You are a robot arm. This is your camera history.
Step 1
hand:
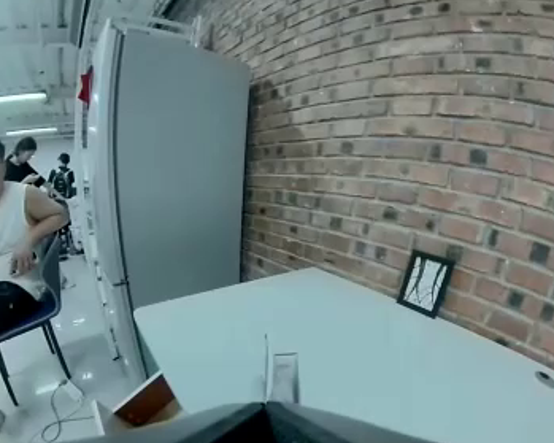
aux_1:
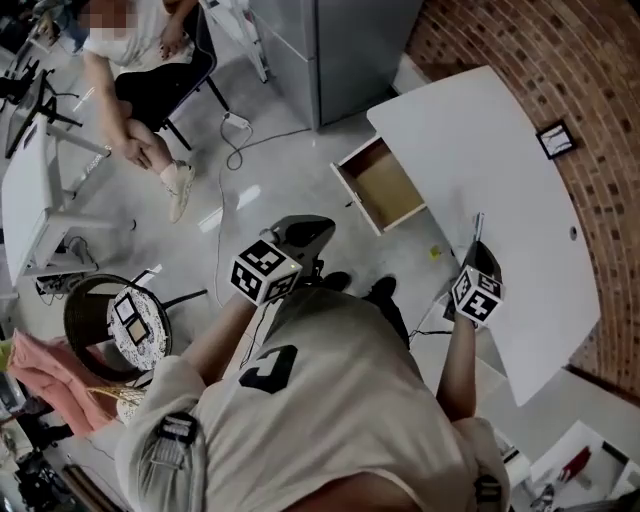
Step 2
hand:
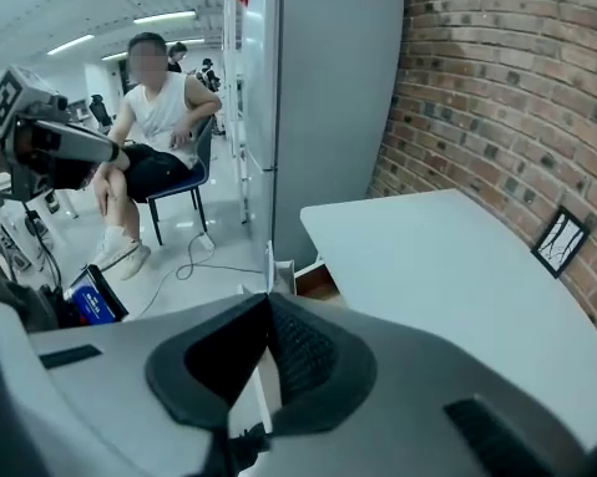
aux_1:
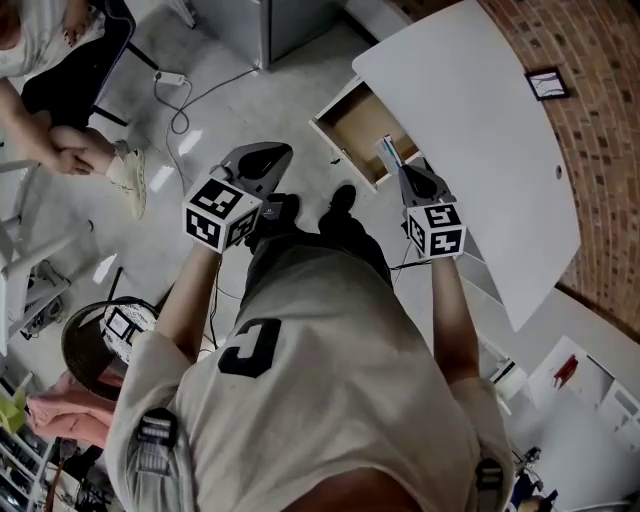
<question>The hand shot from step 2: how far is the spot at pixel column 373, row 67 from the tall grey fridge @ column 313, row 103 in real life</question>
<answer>Close to 28.9 cm.</answer>
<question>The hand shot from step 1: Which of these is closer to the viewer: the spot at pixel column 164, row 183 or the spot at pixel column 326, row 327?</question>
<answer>That's the spot at pixel column 326, row 327.</answer>
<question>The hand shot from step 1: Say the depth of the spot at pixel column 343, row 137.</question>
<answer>Maybe 76.7 cm.</answer>
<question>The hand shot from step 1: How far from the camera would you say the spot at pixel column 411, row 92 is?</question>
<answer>It's about 60.4 cm away.</answer>
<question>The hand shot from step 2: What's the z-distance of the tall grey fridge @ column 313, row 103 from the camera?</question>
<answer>Maybe 54.4 cm.</answer>
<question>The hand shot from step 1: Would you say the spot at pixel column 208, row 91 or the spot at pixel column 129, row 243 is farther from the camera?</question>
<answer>The spot at pixel column 208, row 91 is farther.</answer>
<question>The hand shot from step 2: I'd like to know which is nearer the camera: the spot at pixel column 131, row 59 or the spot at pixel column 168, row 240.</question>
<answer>The spot at pixel column 131, row 59.</answer>
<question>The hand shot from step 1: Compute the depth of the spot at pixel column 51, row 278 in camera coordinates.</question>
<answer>88.7 cm or so.</answer>
